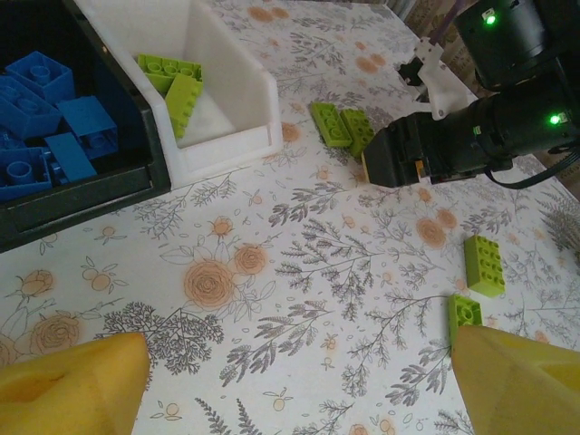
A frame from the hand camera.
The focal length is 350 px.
[request] I need the width of the green brick seen at column 486, row 281.
(A) 0.9 inches (B) 0.3 inches (C) 0.5 inches (D) 1.4 inches
[reply] D
[request] How far from the camera would you say the small blue lego seen at column 47, row 77 is?
(A) 3.1 inches (B) 11.1 inches (C) 5.9 inches
[reply] B
[request] Which sits further from the lens, the green brick seen at column 486, row 281 or the long green lego seen at column 355, row 120?
(A) the green brick (B) the long green lego
[reply] B
[request] Measure the straight-line distance from the long green lego seen at column 355, row 120 to the green brick seen at column 486, row 281.
(A) 9.3 inches (B) 14.2 inches
[reply] A
[request] what length is the green brick seen at column 486, row 281
(A) 8.8 inches (B) 4.7 inches (C) 2.6 inches (D) 1.4 inches
[reply] C
